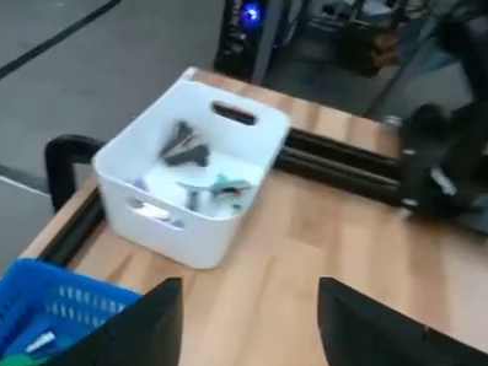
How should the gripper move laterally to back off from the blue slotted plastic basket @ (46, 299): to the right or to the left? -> Right.
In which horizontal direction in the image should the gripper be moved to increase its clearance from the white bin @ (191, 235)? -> Right.
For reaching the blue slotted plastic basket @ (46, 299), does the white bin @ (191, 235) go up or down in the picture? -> Down.
